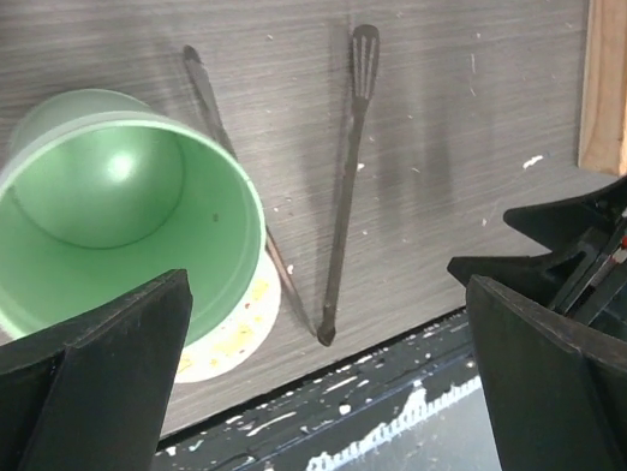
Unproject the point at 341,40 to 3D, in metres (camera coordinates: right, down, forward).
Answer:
(0.022, -0.153, 0.366)

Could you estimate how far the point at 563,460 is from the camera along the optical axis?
8.5 cm

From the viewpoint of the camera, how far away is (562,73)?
1.632 feet

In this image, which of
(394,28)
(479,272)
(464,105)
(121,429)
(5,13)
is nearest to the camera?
(121,429)

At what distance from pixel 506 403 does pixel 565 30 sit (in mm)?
498

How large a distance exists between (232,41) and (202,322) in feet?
0.679

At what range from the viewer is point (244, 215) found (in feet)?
0.724

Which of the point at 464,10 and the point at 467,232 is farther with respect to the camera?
the point at 467,232

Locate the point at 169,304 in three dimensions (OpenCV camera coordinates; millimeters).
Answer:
(-39, 19, 129)

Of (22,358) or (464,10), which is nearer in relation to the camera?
(22,358)

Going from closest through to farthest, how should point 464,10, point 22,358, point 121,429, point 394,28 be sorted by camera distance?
point 22,358 < point 121,429 < point 394,28 < point 464,10

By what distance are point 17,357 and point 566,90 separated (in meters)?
0.572

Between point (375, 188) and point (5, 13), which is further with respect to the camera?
point (375, 188)

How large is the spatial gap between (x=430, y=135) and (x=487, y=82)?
8.3cm

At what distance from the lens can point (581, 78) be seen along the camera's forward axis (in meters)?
0.514

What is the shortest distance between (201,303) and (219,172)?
0.211ft

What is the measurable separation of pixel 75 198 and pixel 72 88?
0.230 ft

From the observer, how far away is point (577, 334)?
9.4 centimetres

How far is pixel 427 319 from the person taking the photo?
51.6cm

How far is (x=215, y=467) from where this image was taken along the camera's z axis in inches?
17.32

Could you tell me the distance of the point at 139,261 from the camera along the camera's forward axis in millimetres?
308

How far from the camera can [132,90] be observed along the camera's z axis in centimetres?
30.9

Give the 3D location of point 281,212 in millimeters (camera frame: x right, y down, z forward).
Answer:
(-26, -19, 389)
